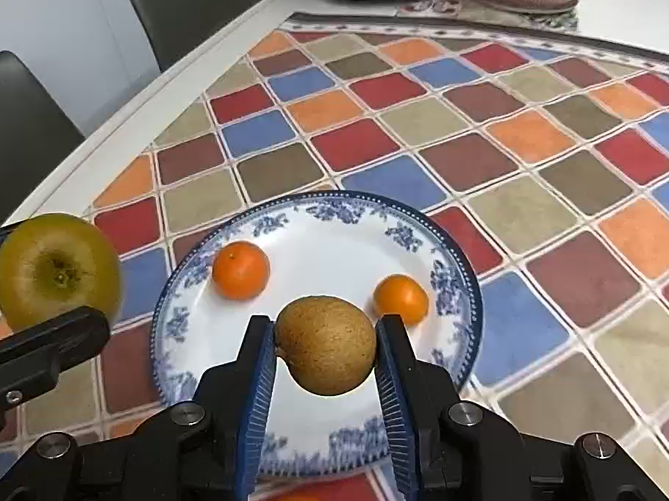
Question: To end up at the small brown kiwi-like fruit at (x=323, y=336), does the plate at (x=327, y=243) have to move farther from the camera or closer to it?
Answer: closer

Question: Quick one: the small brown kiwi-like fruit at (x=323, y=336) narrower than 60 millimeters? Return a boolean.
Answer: true

